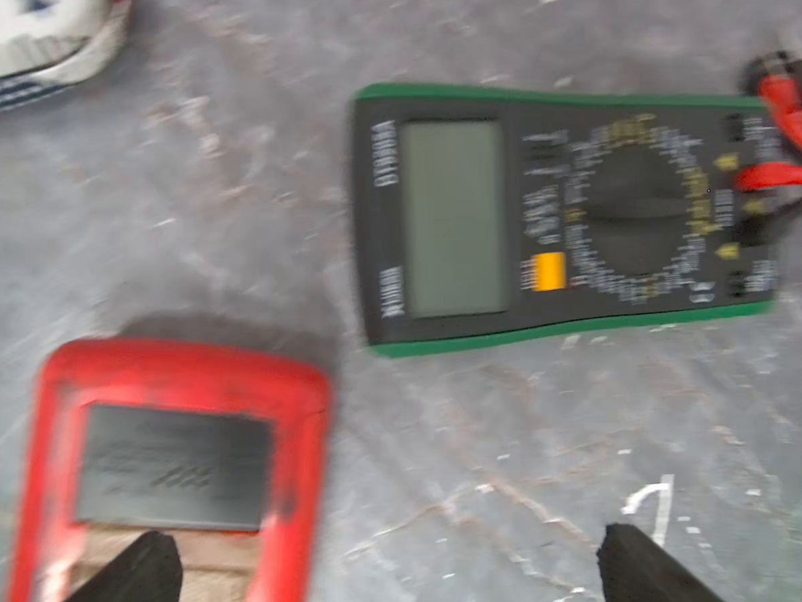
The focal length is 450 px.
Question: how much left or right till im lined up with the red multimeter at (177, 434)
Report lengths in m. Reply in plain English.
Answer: In the left-right direction, the red multimeter at (177, 434) is displaced from the claw by 0.064m left.

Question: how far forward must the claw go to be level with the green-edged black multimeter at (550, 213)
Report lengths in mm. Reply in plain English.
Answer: The remaining forward travel before the fingers are even with the green-edged black multimeter at (550, 213) is 94mm.

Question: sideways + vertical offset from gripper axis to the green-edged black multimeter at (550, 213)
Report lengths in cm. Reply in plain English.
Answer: Aligning the claw with the green-edged black multimeter at (550, 213) in the end effector's frame takes 5.7cm right and 4.2cm up.

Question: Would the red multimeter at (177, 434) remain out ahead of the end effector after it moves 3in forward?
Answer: no

